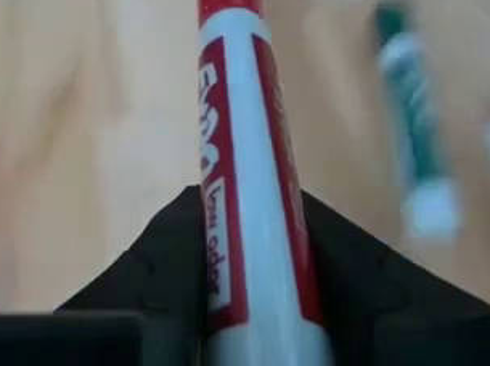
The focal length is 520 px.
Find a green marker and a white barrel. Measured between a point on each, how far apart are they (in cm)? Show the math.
Green marker: at (431, 214), depth ≈ 20.1 cm
White barrel: at (267, 347), depth ≈ 6.3 cm
Gap across the image ≈ 8.2 cm
Depth gap = 20.1 - 6.3 = 13.8 cm
Total distance = √(gap across the image² + depth gap²) = √(8.2² + 13.8²) = 16.1 cm
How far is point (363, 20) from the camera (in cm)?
27.8
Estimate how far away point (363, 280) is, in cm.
6.6
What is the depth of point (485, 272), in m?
0.20
